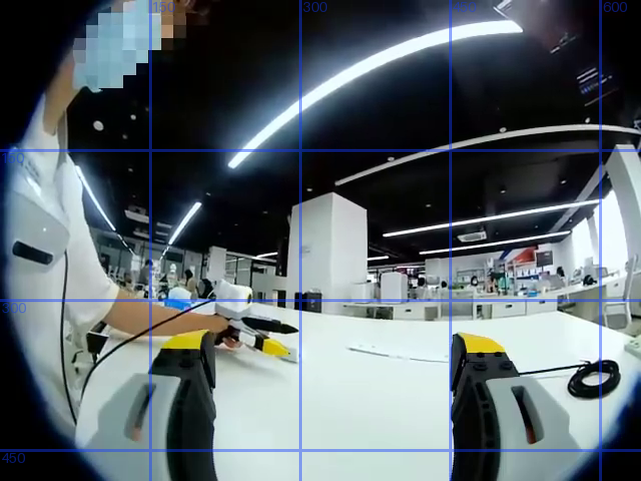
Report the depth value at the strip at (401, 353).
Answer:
The z-distance from the camera to the strip at (401, 353) is 1.5 ft.
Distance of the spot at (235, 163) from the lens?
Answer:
Judging by eye, the spot at (235, 163) is 8.7 ft from the camera.
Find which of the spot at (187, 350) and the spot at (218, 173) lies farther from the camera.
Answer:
From the camera's viewpoint, the farther of the spot at (187, 350) and the spot at (218, 173) is the spot at (218, 173).
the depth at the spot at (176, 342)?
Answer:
From the viewpoint of this photo, the spot at (176, 342) is 0.3 ft away.
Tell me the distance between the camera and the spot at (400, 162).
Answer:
The spot at (400, 162) sits 9.1 ft from the camera.
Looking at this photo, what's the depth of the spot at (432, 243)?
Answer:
The distance between the camera and the spot at (432, 243) comes out to 18.2 ft.
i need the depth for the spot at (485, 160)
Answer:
The camera sees the spot at (485, 160) at a depth of 8.0 ft.
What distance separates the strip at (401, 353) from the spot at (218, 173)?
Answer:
The distance separating the strip at (401, 353) and the spot at (218, 173) is roughly 12.4 ft.
